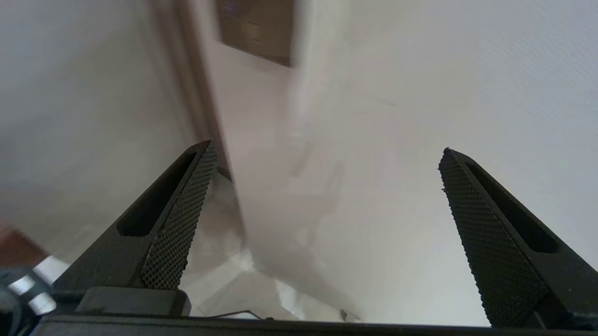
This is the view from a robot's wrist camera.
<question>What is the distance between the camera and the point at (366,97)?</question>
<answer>9.9 in</answer>
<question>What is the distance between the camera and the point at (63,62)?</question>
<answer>21.5 in</answer>
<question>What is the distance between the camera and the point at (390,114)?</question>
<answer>9.9 in</answer>
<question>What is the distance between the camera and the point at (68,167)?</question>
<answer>24.3 in</answer>
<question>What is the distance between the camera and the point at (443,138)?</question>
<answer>9.6 in</answer>
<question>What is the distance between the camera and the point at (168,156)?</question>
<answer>33.3 in</answer>
